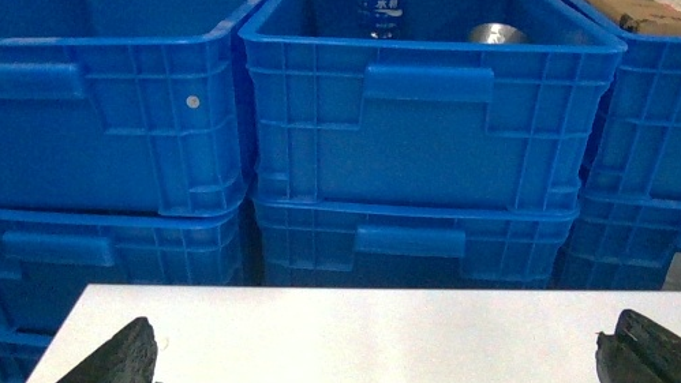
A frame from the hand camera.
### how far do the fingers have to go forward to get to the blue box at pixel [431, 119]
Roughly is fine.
About 36 centimetres, forward only.

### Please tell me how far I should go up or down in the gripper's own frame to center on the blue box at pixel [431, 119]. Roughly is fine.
The gripper should go 11 centimetres down.

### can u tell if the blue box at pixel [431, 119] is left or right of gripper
It's right for the blue box at pixel [431, 119].

